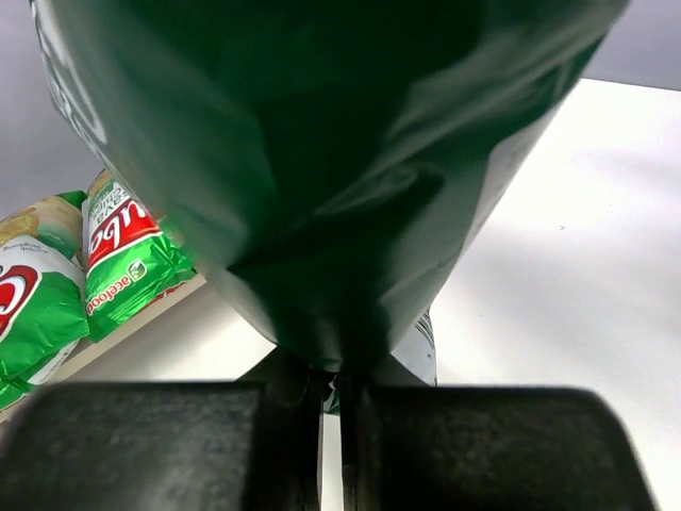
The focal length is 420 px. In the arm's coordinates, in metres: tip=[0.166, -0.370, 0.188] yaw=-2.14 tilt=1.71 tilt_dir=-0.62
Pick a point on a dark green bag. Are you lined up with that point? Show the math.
Dark green bag: at (327, 148)
Spot straight below the gripper: (429, 489)
Error right in the picture ≈ 0.030 m (as if seen from straight overhead; perspective puts the point's pixel left of the landing spot)
Error up in the picture ≈ -0.058 m (as if seen from straight overhead; perspective puts the point's pixel above the landing spot)
Picture right, in the arm's axes = (cos(yaw), sin(yaw)) = (cos(-2.14), sin(-2.14)) = (-0.539, -0.842)
Picture up, in the arm's axes = (-sin(yaw), cos(yaw)) = (0.842, -0.539)
Move = error right × picture right + error up × picture up = 0.030 × (-0.539, -0.842) + (-0.058) × (0.842, -0.539) = (-0.065, 0.006) m
Goal = tip + move = (0.166, -0.370) + (-0.065, 0.006) = (0.101, -0.364) m
Distance to move = √((-0.065)² + 0.006²) = 0.065 m
Lined up (within 0.02 m)? 0.065 ≥ 0.02, so no
